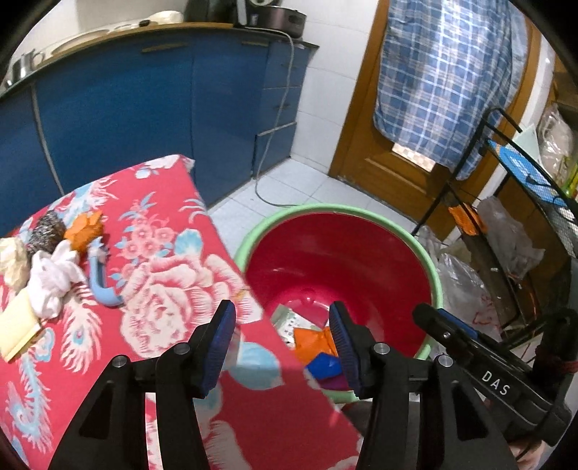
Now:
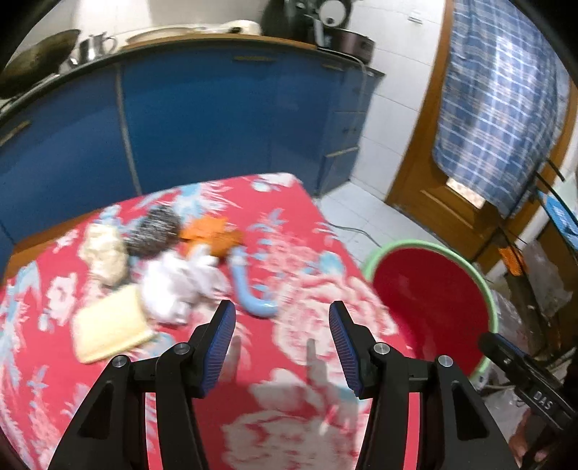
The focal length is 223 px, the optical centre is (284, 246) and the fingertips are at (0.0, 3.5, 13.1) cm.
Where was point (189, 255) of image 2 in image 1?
[54, 253]
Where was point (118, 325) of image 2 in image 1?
[18, 325]
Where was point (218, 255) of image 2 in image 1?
[79, 249]
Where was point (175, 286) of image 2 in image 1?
[43, 284]
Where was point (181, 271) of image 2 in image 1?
[42, 268]
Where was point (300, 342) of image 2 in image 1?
[143, 332]
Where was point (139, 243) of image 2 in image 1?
[32, 249]
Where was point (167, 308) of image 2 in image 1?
[40, 305]
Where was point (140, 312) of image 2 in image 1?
[31, 311]
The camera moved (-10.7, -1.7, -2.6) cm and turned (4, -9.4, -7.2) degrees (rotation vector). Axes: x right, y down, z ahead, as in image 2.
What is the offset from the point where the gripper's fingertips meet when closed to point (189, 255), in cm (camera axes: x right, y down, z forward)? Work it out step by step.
In image 1: (54, 253)
Lens distortion: too large to triangulate
Estimated depth ≈ 17.9 cm
Right of the camera ≈ -8.1 cm
Down from the camera ≈ 0.7 cm
Offset = (right, down, depth) - fingertips = (-8.1, 0.7, 17.9) - (0.0, 3.5, 13.1) = (-8.1, -2.8, 4.8) cm
Would the fingertips close on that exact spot? no
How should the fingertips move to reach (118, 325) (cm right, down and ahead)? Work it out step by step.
In image 1: (18, 325)
Lens distortion: too large to triangulate
Estimated depth ≈ 14.2 cm
Right of the camera ≈ -14.1 cm
Down from the camera ≈ 6.7 cm
Offset = (right, down, depth) - fingertips = (-14.1, 6.7, 14.2) - (0.0, 3.5, 13.1) = (-14.1, 3.2, 1.1) cm
Would the fingertips close on that exact spot? no
